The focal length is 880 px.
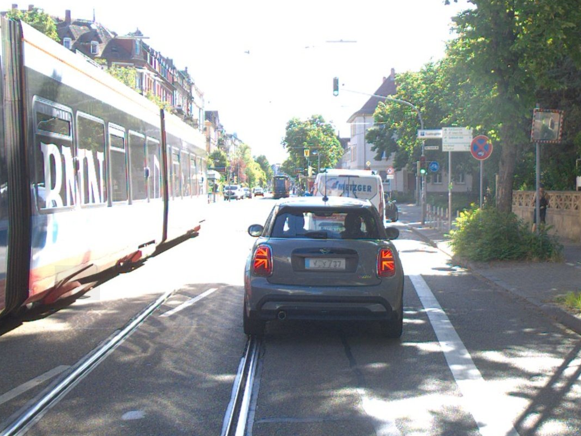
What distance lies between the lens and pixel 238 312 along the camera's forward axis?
1113 centimetres

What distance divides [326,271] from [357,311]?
488mm

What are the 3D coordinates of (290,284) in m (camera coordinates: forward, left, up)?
(8.87, 0.00, -0.63)

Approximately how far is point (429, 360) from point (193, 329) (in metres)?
2.93

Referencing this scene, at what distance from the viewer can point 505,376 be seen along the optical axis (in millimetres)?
7552

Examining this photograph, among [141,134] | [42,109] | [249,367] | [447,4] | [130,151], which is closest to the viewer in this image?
[249,367]

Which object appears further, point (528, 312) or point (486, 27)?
point (486, 27)

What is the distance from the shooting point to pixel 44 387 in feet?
22.9

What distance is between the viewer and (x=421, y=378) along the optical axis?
726 centimetres

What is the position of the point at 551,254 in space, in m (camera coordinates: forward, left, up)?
(19.31, -5.77, -0.77)

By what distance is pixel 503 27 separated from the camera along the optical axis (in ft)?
64.0

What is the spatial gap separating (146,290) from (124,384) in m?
6.64

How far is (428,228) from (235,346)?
26902 mm

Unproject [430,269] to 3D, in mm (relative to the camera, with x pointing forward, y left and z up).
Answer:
(18128, -2900, -1018)

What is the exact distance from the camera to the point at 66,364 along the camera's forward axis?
809 centimetres

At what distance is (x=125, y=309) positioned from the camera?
11.5m

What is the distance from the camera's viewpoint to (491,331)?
1008 centimetres

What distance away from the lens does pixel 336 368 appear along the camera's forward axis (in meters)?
7.69

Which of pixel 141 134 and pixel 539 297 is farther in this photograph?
pixel 141 134

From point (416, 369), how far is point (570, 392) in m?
1.36

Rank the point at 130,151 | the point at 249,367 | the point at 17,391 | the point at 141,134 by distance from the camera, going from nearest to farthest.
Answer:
the point at 17,391, the point at 249,367, the point at 130,151, the point at 141,134

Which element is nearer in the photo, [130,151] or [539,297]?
[539,297]

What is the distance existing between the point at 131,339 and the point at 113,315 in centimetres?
185
